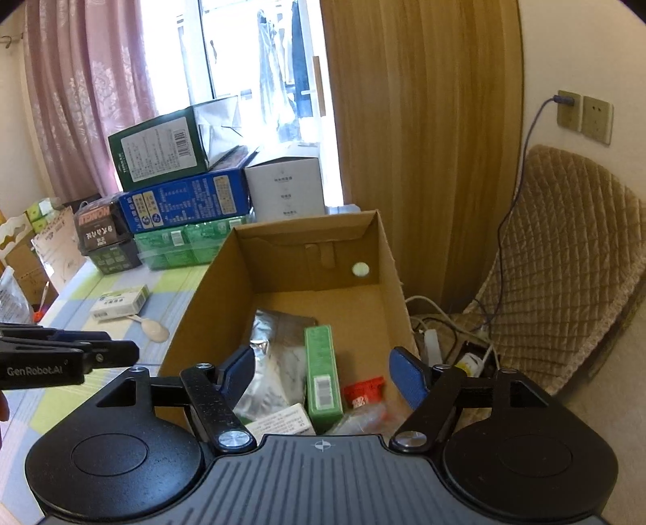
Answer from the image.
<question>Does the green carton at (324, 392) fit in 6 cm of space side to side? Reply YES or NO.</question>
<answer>YES.</answer>
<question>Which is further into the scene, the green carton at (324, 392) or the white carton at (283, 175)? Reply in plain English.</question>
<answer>Ranking the green carton at (324, 392) and the white carton at (283, 175) by depth, the farther comes out as the white carton.</answer>
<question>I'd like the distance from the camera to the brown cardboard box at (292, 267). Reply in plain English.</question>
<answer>In camera coordinates, the brown cardboard box at (292, 267) has a depth of 46.0 cm.</answer>
